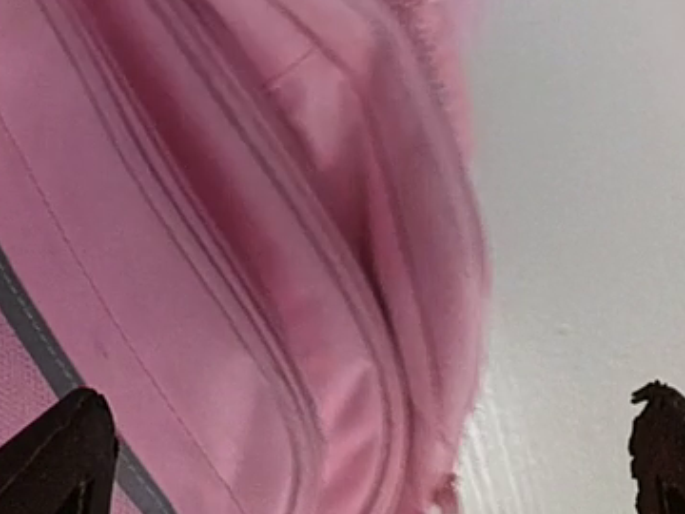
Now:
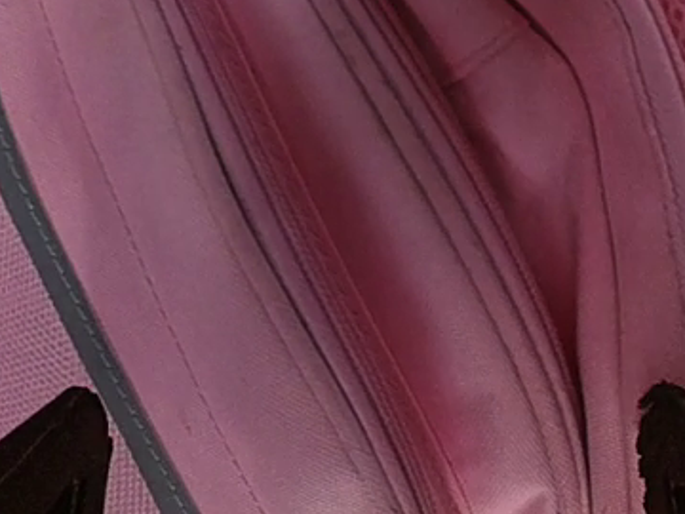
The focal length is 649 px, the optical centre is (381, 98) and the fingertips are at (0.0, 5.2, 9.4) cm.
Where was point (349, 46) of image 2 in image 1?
[204, 65]
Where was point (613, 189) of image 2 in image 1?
[393, 167]
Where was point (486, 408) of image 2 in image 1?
[318, 309]
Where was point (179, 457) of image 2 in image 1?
[97, 379]
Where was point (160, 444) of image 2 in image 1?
[80, 373]
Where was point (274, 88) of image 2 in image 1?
[147, 96]
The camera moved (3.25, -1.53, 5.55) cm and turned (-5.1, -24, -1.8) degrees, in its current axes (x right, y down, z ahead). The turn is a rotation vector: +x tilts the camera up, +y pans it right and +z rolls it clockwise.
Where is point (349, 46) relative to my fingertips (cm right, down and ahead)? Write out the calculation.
Match in image 1: (204, 65)
Lens distortion: small
With the camera's turn undone = (204, 65) rotated by (5.1, 24, 1.8) degrees = (483, 6)
Shift in x = 483 - 349 = 134 px
Pixels from centre = 483 - 381 = 102 px
Depth = (focal length · move right - pixels from centre · move ahead) / shift = (649 · 3.25 - 102 · 5.55) / 134 = (2109.25 - 566.1) / 134 = 1543.15 / 134 = 11.5 cm
Right of the camera = (x - centre x) · depth / focal length = (349 - 381) · 11.5 / 649 = -0.6 cm
Down from the camera = (y - centre y) · depth / focal length = (46 - 98) · 11.5 / 649 = -0.9 cm
From the fingertips = (right, down, depth) - fingertips = (-0.6, -0.9, 11.5) - (0.0, 5.2, 9.4) = (-0.6, -6.1, 2.1) cm
Between the fingers? no
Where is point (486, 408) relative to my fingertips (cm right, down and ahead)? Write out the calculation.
Match in image 1: (318, 309)
Lens distortion: too large to triangulate
Depth by eye ≈ 10.8 cm
Right of the camera ≈ 1.9 cm
Down from the camera ≈ 5.6 cm
From the fingertips = (right, down, depth) - fingertips = (1.9, 5.6, 10.8) - (0.0, 5.2, 9.4) = (1.9, 0.4, 1.4) cm
Between the fingers? maybe
